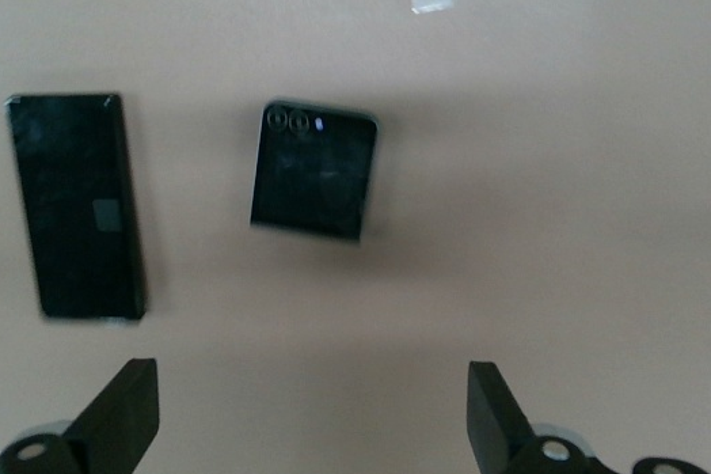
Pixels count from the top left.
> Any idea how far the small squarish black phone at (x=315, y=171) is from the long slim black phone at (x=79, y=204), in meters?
0.158 m.
